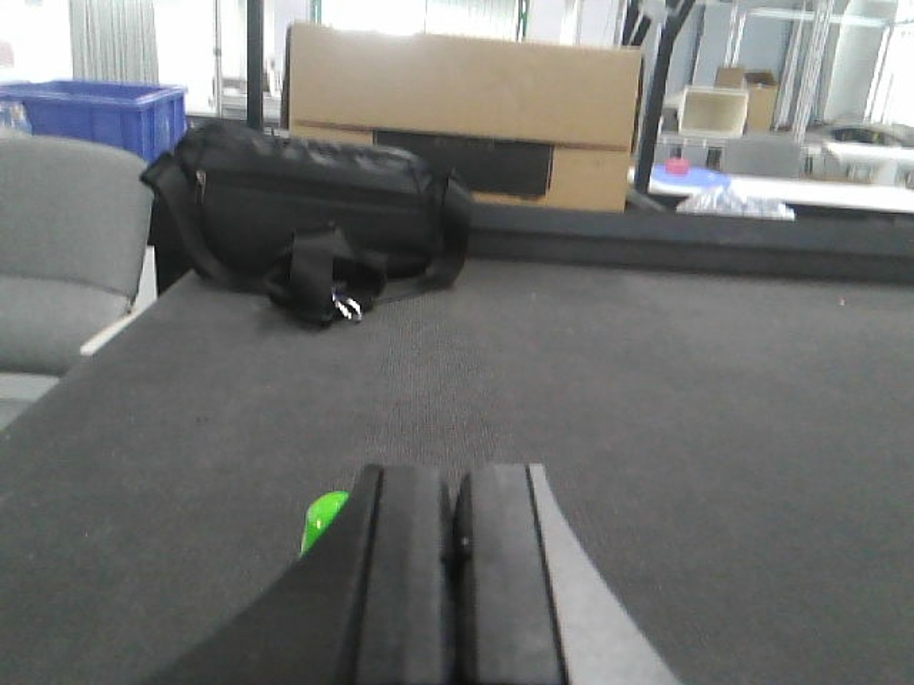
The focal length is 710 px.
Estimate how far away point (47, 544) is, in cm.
35.2
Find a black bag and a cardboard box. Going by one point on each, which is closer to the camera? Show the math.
Black bag: at (334, 214), depth ~ 77.5 cm
Cardboard box: at (531, 120), depth ~ 90.9 cm
Comparison: 77.5 < 90.9
Answer: black bag
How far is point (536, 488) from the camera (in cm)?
10.2
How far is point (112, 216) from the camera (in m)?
1.104
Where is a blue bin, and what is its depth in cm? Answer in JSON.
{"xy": [140, 120], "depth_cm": 138.0}
